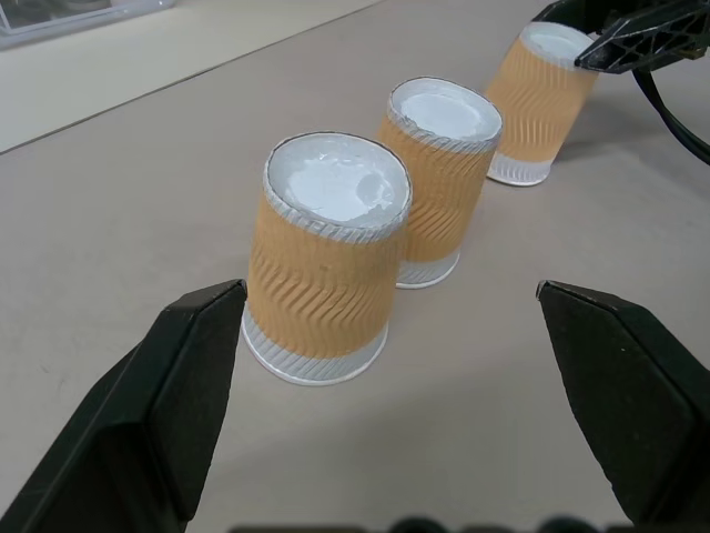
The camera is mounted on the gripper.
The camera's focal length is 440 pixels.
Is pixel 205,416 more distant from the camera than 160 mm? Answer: No
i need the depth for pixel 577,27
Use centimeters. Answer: 29.9 cm
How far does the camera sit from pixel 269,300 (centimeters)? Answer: 16.3 cm
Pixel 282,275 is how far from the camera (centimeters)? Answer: 15.2 cm
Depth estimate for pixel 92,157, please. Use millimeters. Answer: 260 mm
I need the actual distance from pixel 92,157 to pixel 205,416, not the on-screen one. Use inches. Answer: 9.7 in
